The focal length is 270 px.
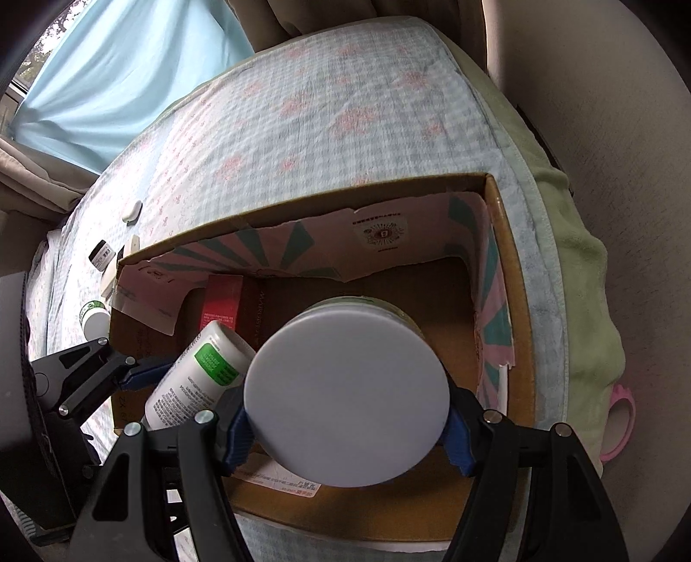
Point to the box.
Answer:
(510, 303)

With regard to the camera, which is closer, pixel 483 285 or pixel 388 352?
pixel 388 352

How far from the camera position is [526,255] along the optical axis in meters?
0.17

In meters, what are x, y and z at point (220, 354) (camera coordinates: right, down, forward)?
(-0.068, 0.032, 0.129)

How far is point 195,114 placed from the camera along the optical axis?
0.39 meters

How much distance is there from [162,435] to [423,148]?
27.9cm

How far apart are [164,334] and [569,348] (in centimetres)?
38.2

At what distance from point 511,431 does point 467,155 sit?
0.754 ft

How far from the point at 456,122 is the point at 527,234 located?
5.59 inches

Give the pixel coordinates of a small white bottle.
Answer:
(95, 320)

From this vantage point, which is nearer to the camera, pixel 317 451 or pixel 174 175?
pixel 317 451

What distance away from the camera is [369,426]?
0.07 metres

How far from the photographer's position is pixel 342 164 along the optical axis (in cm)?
24.2

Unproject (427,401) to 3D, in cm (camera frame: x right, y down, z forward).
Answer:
(2.5, 3.3, 7.4)

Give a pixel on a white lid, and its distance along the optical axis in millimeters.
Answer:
(346, 389), 75 millimeters

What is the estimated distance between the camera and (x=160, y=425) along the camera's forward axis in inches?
4.51

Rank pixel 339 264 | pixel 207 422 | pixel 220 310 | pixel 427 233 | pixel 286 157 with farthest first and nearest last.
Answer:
pixel 286 157, pixel 220 310, pixel 339 264, pixel 427 233, pixel 207 422

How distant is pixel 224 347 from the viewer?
13.2 cm

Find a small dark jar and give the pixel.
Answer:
[102, 255]

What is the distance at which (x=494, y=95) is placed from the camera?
0.23m

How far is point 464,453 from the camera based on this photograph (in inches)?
2.51
